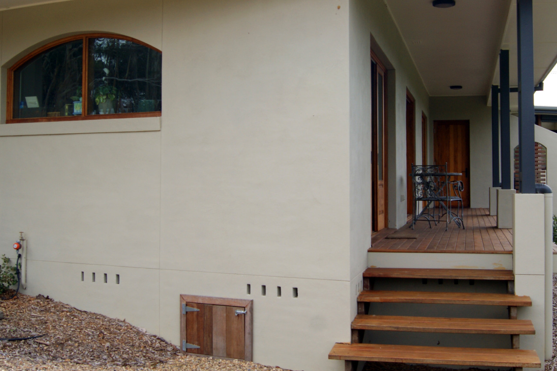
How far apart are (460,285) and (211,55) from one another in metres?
3.08

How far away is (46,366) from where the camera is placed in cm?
484

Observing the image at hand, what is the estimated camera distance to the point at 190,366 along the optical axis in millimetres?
5265

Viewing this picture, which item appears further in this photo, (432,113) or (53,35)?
(432,113)

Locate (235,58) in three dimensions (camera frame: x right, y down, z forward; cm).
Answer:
(-39, -115, 550)

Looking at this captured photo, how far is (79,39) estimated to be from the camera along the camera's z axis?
6451 millimetres

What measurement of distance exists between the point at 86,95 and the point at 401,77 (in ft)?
14.8

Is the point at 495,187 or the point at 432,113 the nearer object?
the point at 495,187

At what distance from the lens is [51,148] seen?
641 cm

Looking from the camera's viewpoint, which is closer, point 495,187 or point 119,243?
point 119,243

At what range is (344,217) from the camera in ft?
16.7

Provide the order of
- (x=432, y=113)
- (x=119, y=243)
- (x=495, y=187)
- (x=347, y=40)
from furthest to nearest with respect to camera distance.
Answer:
(x=432, y=113), (x=495, y=187), (x=119, y=243), (x=347, y=40)

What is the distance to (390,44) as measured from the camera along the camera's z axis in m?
7.67

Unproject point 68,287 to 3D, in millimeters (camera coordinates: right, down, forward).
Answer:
(-2104, 1011, 6357)

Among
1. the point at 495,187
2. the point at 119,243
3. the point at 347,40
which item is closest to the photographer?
the point at 347,40

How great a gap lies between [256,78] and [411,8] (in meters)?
2.84

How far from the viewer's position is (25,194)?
6.56m

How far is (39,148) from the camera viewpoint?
21.3 ft

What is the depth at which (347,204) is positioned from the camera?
5.09m

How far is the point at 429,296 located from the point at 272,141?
6.22 feet

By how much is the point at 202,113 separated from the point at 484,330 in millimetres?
3027

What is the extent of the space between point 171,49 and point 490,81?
872 centimetres

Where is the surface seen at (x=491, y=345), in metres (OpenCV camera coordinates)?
(1.84, 1.38, 5.39)
